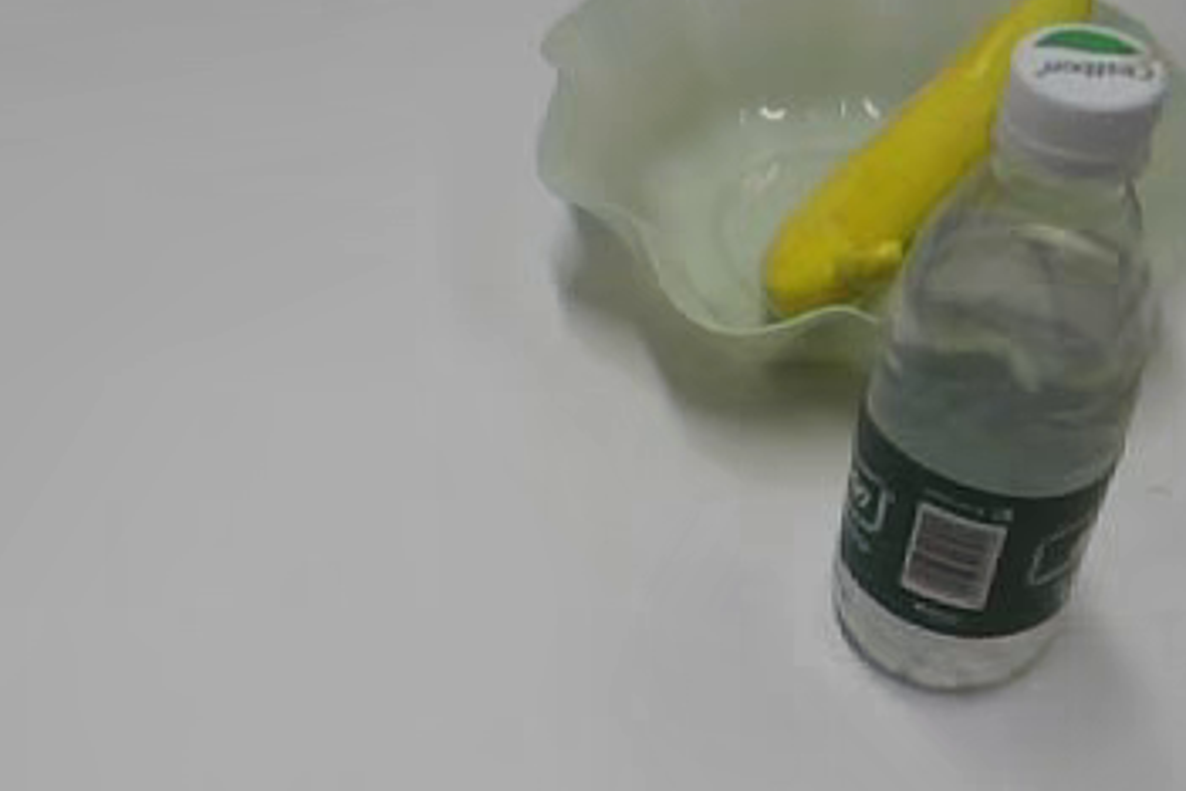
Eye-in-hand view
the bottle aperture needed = 5.3 centimeters
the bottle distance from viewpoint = 34.2 centimeters
